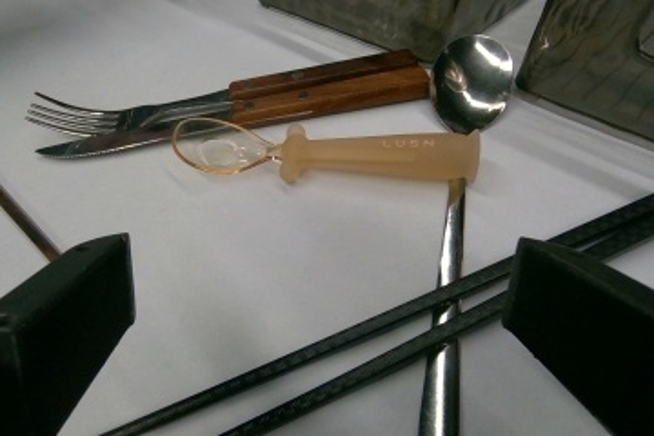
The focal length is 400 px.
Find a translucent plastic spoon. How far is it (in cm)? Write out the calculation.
Pixel: (222, 149)
Endpoints: (172, 147), (479, 161)
Size in pixels = √((479 - 172)² + (161 - 147)²) = 307 px
Real size ≈ 13.8 cm
Distance = focal length × real size / size in pixels = 400 × 13.8 / 307 = 18.0 cm
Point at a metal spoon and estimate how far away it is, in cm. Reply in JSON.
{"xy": [471, 77], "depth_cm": 17.5}
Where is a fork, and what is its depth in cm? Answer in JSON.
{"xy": [75, 120], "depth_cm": 22.5}
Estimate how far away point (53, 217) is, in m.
0.181
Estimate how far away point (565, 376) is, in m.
0.073
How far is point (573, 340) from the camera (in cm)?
7.1
